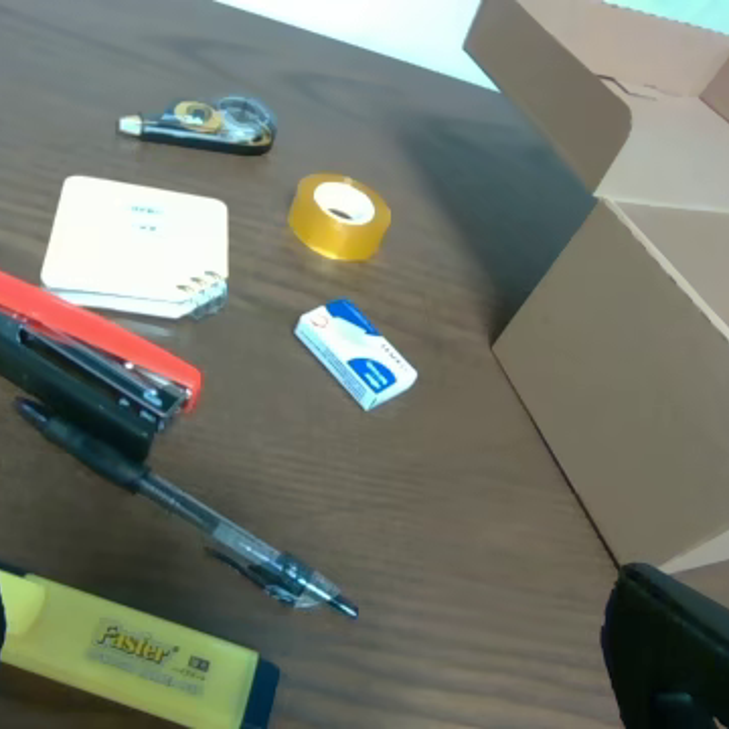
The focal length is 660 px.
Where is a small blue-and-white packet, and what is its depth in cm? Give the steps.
Position in the image: (353, 355)
Opposite edges: (313, 309), (396, 396)
Size in the image = √((396 - 313)² + (396 - 309)²) = 120 px
True size ≈ 5.5 cm
Distance = focal length × true size / size in the image = 660 × 5.5 / 120 = 30.2 cm
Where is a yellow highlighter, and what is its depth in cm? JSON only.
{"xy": [102, 653], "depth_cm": 18.9}
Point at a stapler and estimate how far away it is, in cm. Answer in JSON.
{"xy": [69, 365], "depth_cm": 24.3}
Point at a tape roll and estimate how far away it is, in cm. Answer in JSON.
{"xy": [337, 215], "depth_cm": 36.2}
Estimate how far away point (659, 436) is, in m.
0.259
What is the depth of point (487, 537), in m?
0.273
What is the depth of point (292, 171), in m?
0.406
